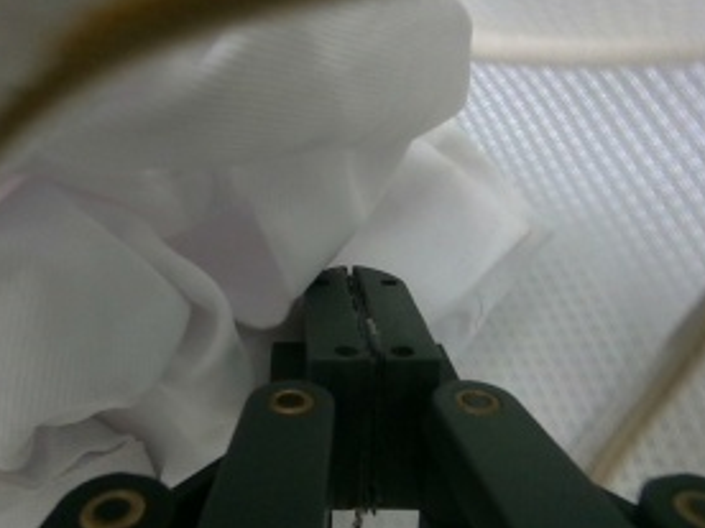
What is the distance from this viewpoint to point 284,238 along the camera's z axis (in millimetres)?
105

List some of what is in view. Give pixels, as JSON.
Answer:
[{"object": "mesh", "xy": [657, 225]}]

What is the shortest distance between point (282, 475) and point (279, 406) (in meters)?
0.01

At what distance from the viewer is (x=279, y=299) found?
4.28 inches

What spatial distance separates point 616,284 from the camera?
0.536 ft

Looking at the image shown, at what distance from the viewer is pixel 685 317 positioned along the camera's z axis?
15.6 cm

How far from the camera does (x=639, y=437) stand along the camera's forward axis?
0.443ft

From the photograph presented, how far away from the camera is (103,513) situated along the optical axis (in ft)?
0.18

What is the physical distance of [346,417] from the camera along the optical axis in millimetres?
80

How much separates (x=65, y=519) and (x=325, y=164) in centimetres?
7.3

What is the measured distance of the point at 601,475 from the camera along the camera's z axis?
0.12 meters

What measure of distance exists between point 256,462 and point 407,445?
28mm

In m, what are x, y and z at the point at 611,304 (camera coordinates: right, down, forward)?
(0.071, 0.011, 0.159)

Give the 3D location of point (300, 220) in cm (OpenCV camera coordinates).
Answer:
(-1.0, -0.8, 10.6)

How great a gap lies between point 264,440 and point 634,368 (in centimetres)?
11.7
